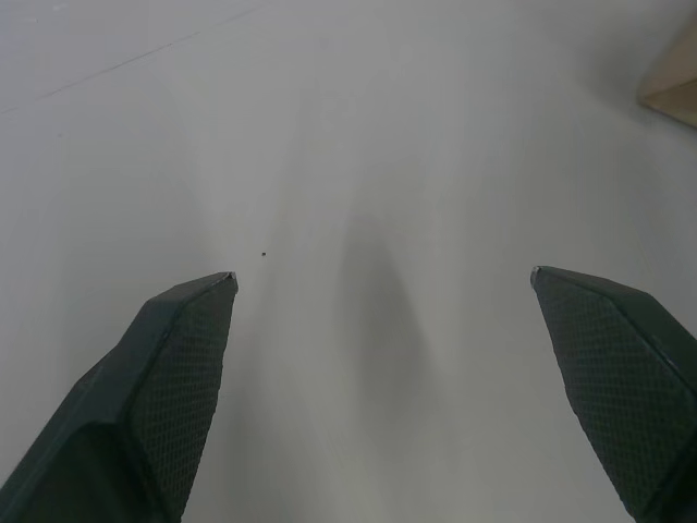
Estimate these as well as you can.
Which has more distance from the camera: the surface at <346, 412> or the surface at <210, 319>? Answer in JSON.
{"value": "surface at <346, 412>"}
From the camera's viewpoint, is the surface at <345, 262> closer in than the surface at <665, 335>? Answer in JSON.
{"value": false}
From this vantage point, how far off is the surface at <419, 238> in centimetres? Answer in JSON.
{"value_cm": 16.5}
